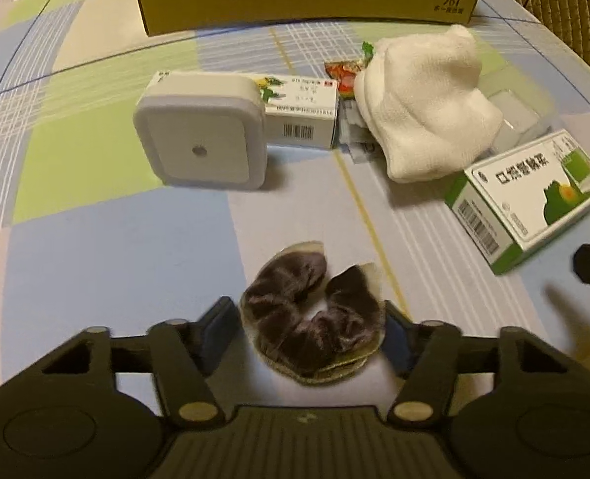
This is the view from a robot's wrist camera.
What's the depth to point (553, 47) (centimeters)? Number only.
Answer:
32.7
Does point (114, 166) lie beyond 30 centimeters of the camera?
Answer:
no
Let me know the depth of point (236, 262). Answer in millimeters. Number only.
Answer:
185
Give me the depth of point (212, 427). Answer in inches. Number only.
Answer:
2.4
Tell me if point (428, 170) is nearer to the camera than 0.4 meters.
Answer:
yes
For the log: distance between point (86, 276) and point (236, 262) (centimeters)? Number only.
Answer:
8.4
